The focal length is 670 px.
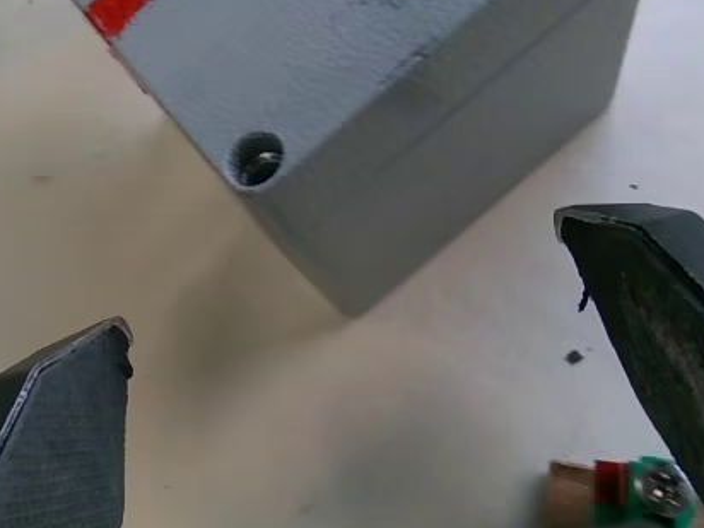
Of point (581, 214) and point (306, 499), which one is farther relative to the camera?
point (306, 499)

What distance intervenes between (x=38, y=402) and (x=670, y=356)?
0.238 feet

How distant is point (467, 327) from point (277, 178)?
0.229ft

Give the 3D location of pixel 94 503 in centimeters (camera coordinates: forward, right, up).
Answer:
(8.1, -3.2, -3.0)

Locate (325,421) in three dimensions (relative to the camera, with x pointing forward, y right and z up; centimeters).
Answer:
(14.4, -0.6, -3.4)

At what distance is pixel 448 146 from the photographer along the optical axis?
0.119 metres

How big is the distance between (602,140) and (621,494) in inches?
3.10

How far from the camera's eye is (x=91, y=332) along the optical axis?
0.095m

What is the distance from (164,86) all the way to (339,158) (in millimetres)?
29

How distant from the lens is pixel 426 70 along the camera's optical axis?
9.6 centimetres

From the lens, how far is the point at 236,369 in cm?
15.2

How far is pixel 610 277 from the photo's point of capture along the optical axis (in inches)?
3.61

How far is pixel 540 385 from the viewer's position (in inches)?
5.46

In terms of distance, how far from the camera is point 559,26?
114mm

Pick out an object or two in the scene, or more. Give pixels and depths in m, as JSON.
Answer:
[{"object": "small green terminal block", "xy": [646, 489], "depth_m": 0.111}]

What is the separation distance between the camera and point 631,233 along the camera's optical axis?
83 mm

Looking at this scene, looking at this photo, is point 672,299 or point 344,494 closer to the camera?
point 672,299
